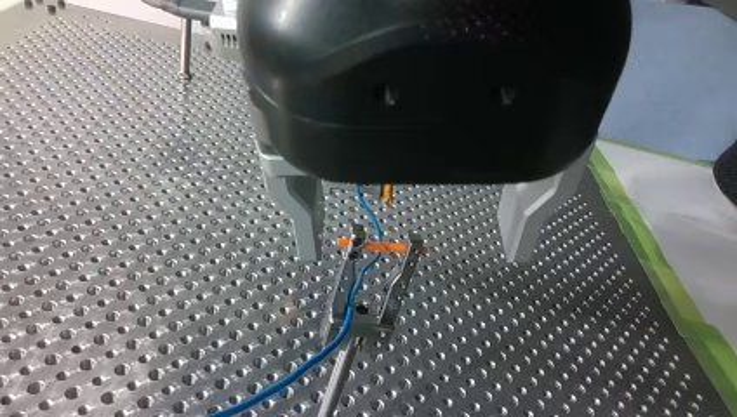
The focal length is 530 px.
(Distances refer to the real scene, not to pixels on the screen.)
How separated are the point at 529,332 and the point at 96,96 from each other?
1.655ft

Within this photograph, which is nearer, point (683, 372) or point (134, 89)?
point (683, 372)

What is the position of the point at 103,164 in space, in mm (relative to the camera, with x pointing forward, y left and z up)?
(481, 246, 55)

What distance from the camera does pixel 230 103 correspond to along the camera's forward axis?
639mm

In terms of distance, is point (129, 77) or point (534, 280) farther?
point (129, 77)

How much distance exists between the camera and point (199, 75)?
0.676m

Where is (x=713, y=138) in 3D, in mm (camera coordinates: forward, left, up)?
(921, -590, 151)

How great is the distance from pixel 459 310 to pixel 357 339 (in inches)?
8.60

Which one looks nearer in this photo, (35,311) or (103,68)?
(35,311)

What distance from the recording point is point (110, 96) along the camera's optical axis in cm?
58.1

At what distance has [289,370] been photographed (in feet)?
1.174

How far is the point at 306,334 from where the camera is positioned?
1.256ft

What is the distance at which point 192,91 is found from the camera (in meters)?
0.639

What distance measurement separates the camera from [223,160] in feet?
1.754

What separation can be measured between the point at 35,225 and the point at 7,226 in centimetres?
1.8

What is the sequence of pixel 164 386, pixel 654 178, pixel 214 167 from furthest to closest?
pixel 654 178
pixel 214 167
pixel 164 386

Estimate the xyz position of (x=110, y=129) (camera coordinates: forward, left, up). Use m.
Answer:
(0.528, 0.263, 0.095)

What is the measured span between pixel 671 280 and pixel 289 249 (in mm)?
408

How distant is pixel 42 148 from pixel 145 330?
0.239 m

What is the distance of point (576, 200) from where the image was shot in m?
0.659

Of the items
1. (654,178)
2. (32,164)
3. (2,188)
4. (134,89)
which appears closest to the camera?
(2,188)

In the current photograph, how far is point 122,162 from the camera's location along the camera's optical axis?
0.490m

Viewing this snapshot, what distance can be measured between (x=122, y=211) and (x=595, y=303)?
428 mm
